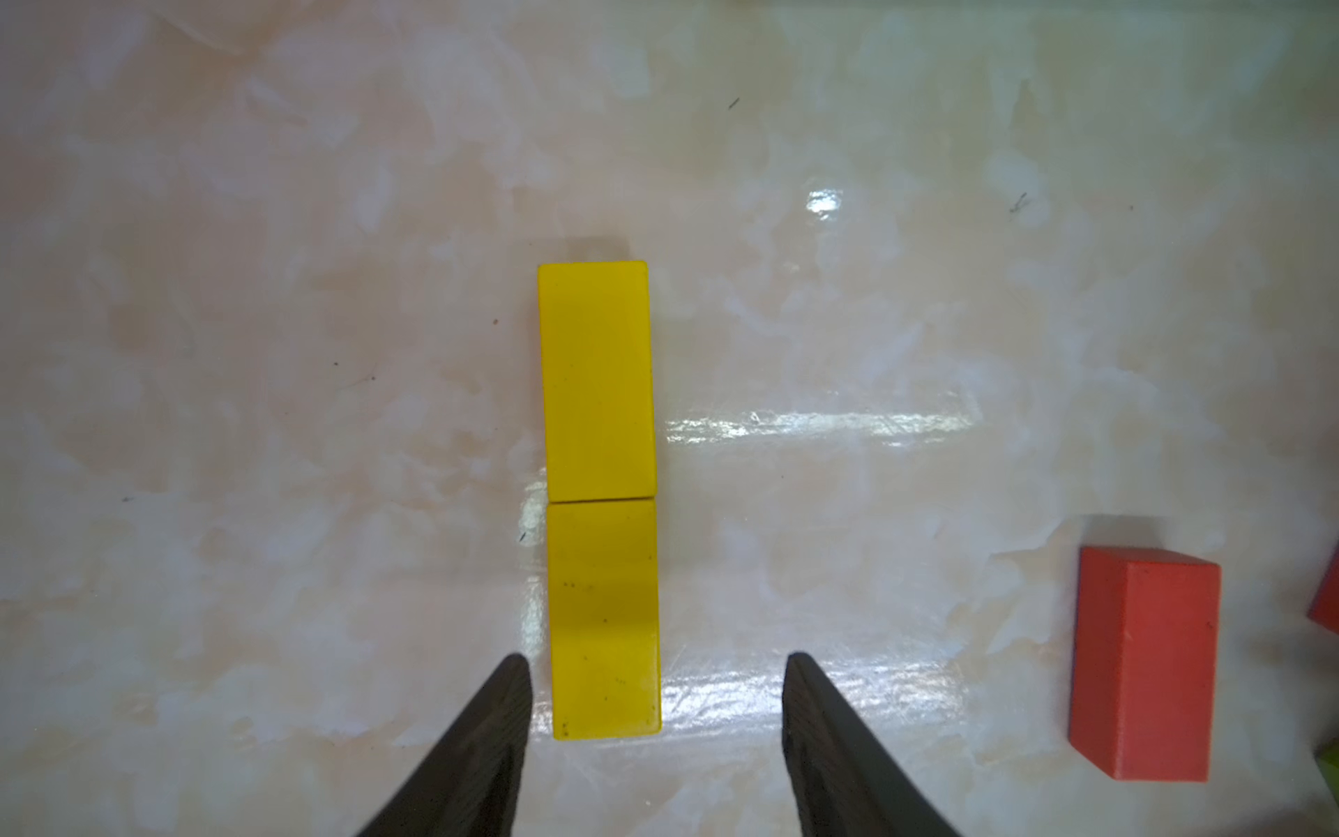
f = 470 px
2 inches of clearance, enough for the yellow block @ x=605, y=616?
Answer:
yep
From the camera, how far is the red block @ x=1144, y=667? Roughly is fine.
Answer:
about 5 inches
